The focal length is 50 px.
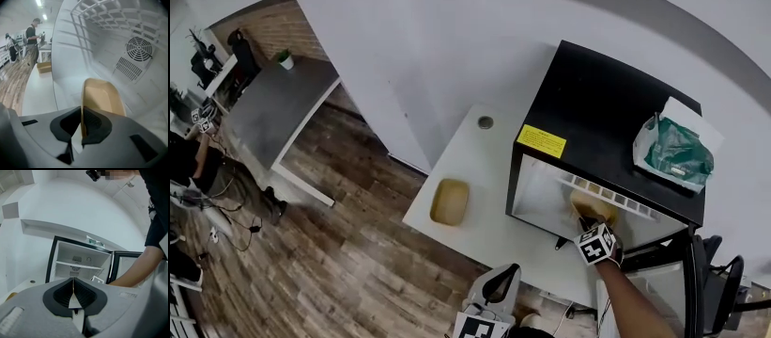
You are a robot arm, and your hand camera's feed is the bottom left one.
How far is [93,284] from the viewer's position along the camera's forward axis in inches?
3.07

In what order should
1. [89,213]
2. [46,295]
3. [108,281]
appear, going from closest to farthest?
1. [46,295]
2. [108,281]
3. [89,213]

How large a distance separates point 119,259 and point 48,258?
695 millimetres

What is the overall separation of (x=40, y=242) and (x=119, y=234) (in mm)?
1278

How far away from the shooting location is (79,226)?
572mm

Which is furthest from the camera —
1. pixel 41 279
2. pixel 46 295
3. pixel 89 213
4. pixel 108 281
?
pixel 89 213

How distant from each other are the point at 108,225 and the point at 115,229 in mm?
170

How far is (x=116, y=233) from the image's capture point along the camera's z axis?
852 millimetres

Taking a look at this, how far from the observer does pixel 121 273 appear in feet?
0.993

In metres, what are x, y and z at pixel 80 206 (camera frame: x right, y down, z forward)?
(-0.015, -0.670, 0.593)

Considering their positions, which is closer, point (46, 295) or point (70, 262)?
point (46, 295)

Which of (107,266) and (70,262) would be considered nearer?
(107,266)

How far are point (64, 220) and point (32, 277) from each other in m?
0.820

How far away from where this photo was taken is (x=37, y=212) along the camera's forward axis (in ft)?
1.193

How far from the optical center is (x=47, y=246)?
54.8cm

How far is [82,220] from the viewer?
1.930ft

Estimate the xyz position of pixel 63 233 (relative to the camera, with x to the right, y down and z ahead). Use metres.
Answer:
(-0.270, -0.284, 0.632)

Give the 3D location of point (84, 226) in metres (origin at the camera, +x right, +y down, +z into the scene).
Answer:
(0.018, -0.327, 0.597)

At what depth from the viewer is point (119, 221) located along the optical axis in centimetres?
94.9

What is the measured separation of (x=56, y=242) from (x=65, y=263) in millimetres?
133

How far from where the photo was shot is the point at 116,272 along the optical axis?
315mm

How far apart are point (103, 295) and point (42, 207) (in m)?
0.877

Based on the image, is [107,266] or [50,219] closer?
[107,266]
